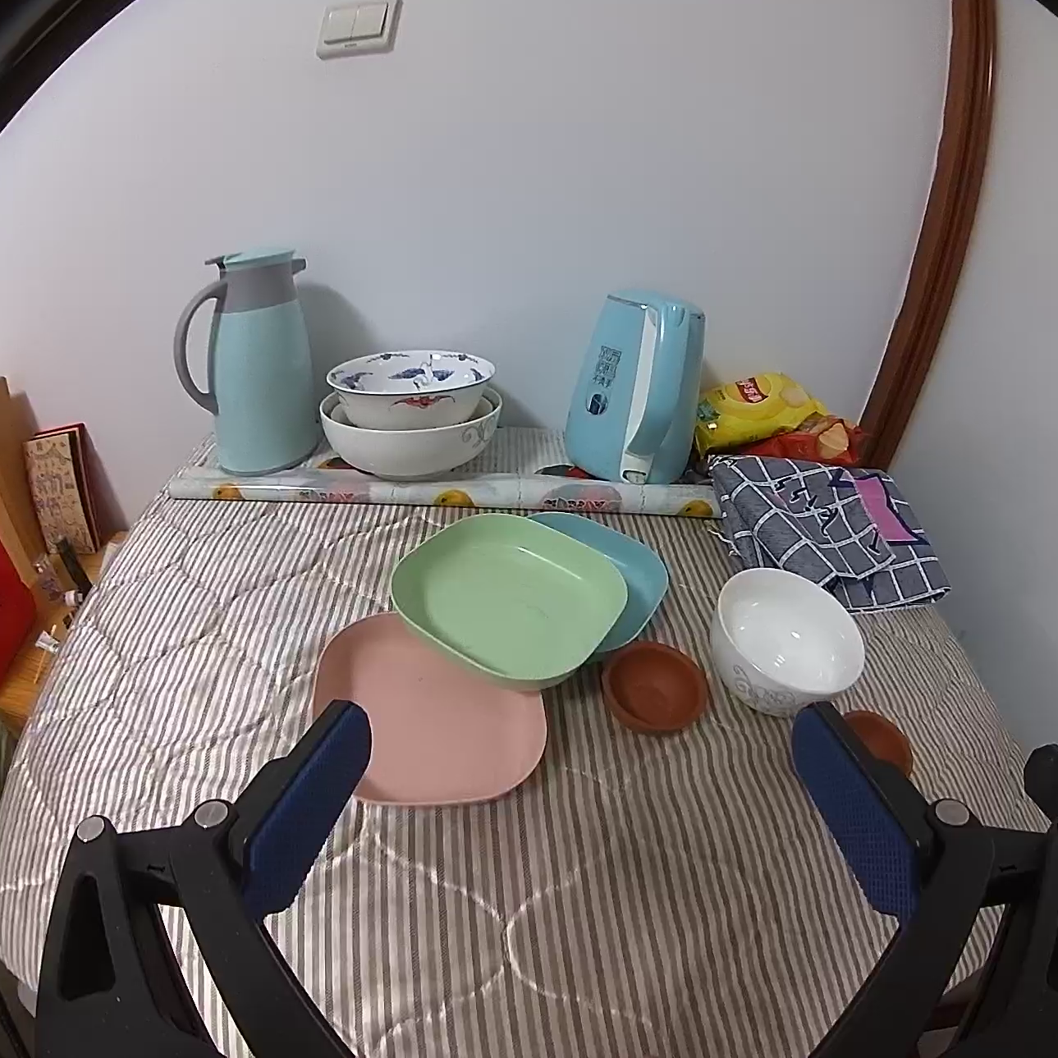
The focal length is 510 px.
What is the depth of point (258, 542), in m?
0.397
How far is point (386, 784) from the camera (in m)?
0.260
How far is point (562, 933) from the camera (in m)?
0.214
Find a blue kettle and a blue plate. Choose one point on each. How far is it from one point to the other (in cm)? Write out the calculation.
Blue kettle: pixel (666, 330), depth ≈ 41.2 cm
Blue plate: pixel (638, 563), depth ≈ 42.6 cm
Gap in the image plane ≈ 20.9 cm
Depth gap = 42.6 - 41.2 = 1.4 cm
Straight-line distance = sqrt(gap in the image plane^2 + depth gap^2) = sqrt(20.9^2 + 1.4^2) = 20.9 cm
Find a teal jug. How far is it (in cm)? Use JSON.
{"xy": [260, 363], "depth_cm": 40.5}
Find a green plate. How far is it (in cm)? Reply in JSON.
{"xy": [510, 597], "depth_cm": 35.0}
